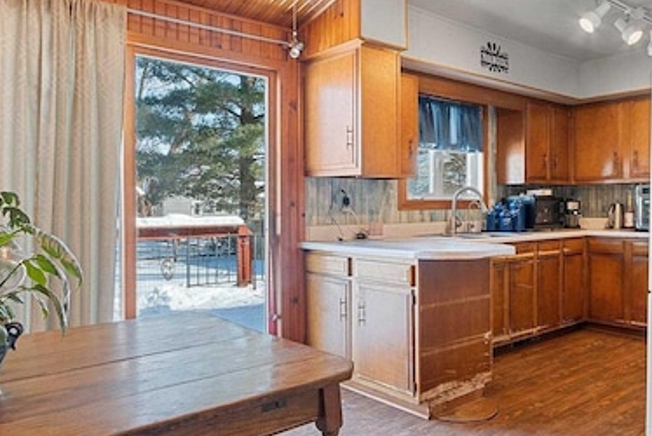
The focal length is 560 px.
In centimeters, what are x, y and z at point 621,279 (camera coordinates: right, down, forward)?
(257, 54, 456)

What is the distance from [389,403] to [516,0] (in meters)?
2.76

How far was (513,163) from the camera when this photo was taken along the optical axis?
5.07 m

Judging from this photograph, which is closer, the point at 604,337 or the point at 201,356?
the point at 201,356

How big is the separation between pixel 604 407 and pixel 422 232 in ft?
6.38

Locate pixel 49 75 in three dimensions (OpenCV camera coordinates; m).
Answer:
(-1.33, -0.70, 2.90)

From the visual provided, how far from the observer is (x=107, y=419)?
121 cm

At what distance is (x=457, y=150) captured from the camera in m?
4.90

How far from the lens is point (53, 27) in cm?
290

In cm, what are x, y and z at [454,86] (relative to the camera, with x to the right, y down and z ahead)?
(107, -110, 449)

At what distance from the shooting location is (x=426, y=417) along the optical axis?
302 cm

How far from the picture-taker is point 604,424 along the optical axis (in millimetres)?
2790

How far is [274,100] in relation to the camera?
3.84 m

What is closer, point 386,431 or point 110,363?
point 110,363

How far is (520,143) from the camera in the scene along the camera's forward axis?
16.5ft

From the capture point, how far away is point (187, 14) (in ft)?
11.1

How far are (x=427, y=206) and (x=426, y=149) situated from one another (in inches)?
19.9

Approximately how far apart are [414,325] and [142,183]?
1751 mm

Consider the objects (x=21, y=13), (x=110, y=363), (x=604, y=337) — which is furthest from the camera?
(x=604, y=337)

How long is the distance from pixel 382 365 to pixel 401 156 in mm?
1418

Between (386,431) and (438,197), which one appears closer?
(386,431)

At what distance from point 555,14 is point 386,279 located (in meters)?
2.38

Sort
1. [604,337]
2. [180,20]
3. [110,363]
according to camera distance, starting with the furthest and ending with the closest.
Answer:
1. [604,337]
2. [180,20]
3. [110,363]
